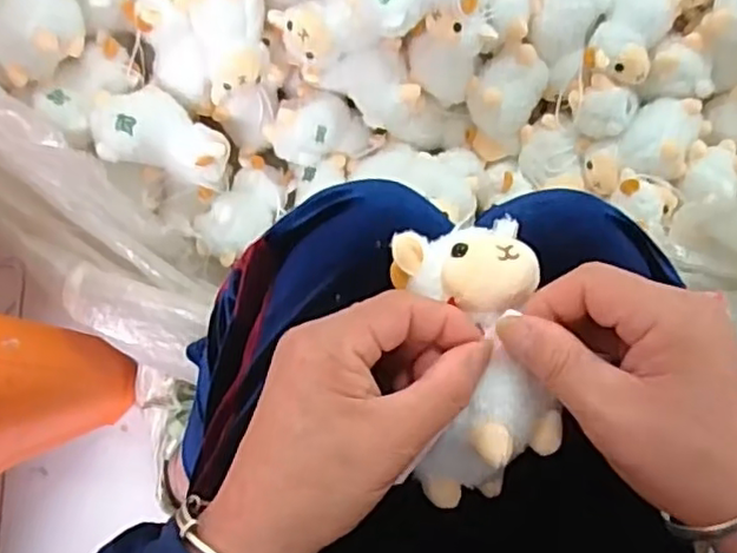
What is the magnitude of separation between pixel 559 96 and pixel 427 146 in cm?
14.3

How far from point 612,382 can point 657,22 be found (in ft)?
1.691

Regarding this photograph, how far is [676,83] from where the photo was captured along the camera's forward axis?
0.688 m

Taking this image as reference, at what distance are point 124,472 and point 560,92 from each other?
61.0 cm

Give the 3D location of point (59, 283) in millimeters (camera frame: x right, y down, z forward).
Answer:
(-273, 7, 646)

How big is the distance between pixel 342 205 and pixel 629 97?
435 mm

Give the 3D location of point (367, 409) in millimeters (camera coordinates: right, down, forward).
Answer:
(0, 52, 277)

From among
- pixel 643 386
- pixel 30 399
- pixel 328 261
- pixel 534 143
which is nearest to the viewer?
pixel 643 386

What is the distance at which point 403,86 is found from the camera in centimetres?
71.8

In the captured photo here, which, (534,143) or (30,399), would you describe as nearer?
(30,399)

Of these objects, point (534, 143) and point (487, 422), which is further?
point (534, 143)

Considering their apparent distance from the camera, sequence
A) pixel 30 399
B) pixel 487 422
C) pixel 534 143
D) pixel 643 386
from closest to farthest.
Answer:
pixel 643 386
pixel 487 422
pixel 30 399
pixel 534 143

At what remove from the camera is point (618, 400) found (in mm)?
269

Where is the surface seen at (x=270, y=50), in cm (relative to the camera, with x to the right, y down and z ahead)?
(-9.5, -22.0, 72.7)

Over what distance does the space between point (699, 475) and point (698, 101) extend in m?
0.527

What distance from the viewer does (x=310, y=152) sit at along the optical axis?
2.391ft

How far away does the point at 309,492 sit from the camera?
267 mm

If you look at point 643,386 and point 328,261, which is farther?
point 328,261

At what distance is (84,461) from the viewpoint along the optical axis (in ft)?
2.534

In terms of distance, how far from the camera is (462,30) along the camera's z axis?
2.207 feet

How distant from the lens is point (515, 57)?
0.718 m

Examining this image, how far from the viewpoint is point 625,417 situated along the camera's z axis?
26.7 cm

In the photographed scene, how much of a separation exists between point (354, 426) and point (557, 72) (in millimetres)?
546
